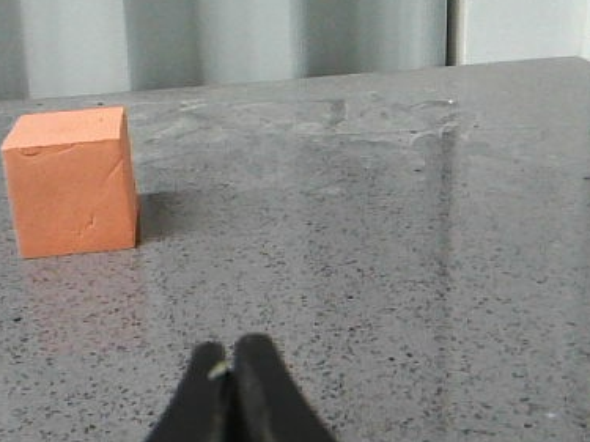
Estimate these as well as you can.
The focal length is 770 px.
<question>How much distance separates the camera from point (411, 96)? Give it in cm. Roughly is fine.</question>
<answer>65</answer>
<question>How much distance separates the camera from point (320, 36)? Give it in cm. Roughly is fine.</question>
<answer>73</answer>
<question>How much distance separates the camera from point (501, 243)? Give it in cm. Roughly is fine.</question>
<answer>40</answer>
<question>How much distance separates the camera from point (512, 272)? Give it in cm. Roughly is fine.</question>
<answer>37</answer>
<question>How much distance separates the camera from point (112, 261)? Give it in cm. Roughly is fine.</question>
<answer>39</answer>
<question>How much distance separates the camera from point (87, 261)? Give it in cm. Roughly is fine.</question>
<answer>39</answer>
